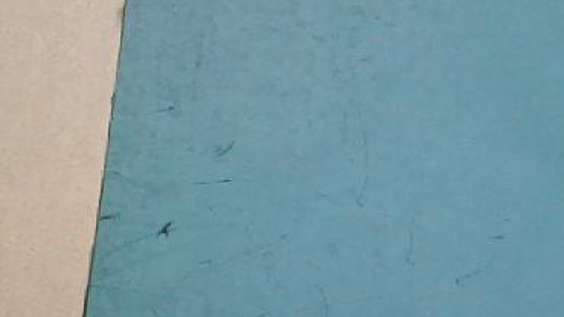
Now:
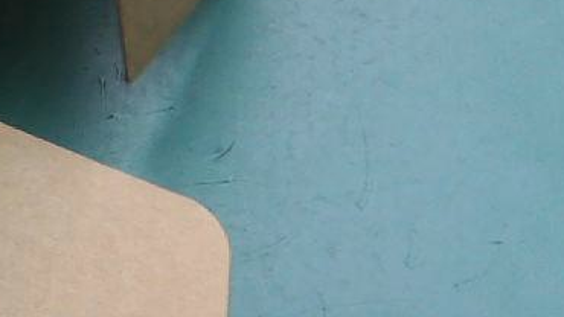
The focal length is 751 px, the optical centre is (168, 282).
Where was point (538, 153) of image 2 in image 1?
[539, 148]
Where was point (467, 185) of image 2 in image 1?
[467, 181]
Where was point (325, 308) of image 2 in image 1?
[327, 305]
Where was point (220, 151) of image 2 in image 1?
[220, 150]
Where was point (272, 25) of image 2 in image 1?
[270, 24]
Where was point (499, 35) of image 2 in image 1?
[497, 31]
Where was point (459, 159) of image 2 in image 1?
[459, 155]
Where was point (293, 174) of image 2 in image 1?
[293, 172]
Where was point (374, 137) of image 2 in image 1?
[374, 135]
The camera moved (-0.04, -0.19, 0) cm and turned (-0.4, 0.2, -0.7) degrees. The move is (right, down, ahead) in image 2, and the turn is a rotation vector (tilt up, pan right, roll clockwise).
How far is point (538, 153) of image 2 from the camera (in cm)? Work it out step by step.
In image 1: (539, 148)
Lens distortion: small
Corrected for the turn = (539, 148) rotated by (0.4, -0.2, 0.7) degrees = (538, 147)
Shift in y = 147 - 153 = -6 px, too small to triangulate
Depth ~ 23.7 cm
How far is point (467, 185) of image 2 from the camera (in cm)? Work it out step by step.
In image 1: (467, 181)
Lens distortion: small
Corrected for the turn = (467, 181) rotated by (0.4, -0.2, 0.7) degrees = (465, 179)
Shift in y = 179 - 185 = -6 px, too small to triangulate
Depth ~ 23.5 cm
